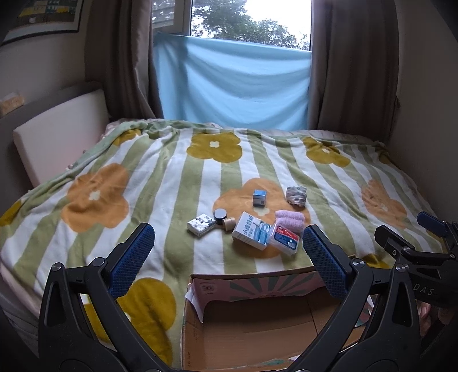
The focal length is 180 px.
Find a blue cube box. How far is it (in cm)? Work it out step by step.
Pixel: (259, 197)
Endpoints: (258, 207), (260, 190)
Apparent size = √((260 - 258)² + (207 - 190)²) = 17 px
Real size ≈ 5.1 cm
Depth = focal length · real size / apparent size = 180 · 5.1 / 17 = 54.0 cm
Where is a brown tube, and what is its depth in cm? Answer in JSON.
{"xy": [229, 223], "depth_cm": 42.8}
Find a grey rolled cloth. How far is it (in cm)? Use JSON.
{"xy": [296, 195], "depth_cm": 49.7}
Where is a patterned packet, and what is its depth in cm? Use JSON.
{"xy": [201, 224], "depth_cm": 42.3}
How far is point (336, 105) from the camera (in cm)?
94.4
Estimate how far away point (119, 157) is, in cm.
56.4
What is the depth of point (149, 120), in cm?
93.3
